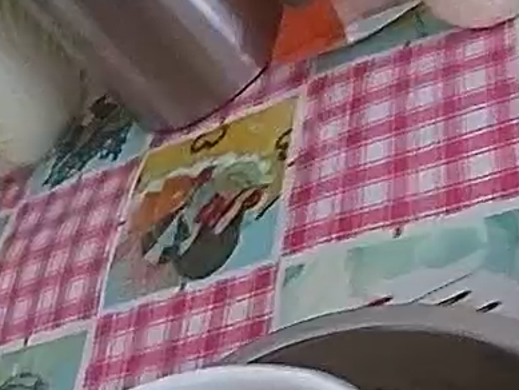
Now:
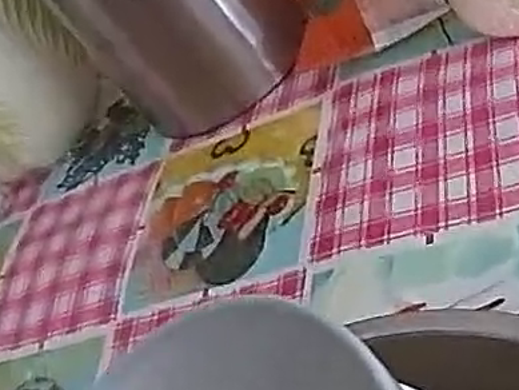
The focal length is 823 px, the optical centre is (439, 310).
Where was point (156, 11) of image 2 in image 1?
[132, 9]
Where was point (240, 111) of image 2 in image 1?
[219, 105]
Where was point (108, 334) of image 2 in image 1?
[90, 329]
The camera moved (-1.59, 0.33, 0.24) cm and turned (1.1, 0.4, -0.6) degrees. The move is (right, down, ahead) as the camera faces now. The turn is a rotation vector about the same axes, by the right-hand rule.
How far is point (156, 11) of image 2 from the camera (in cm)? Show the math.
Match in image 1: (132, 9)
Lens distortion: too large to triangulate
Depth ≈ 42.1 cm
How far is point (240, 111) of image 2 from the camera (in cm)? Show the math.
Match in image 1: (219, 105)
Lens distortion: too large to triangulate
Depth ≈ 47.9 cm
